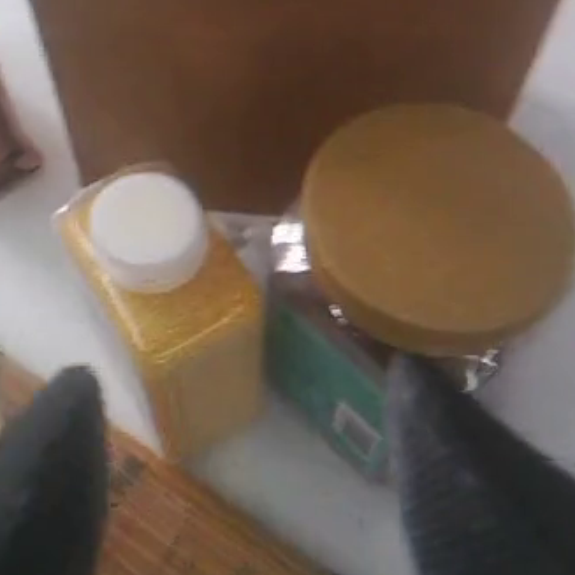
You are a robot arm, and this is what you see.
<question>To pan the camera from the jar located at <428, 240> toward the bottle located at <169, 280>, which way should it not turn, right or left?
A. right
B. left</question>
<answer>A</answer>
<question>Which side of the jar, right or left in the camera view, faces away from the bottle located at <169, 280>?
A. right
B. left</question>
<answer>A</answer>
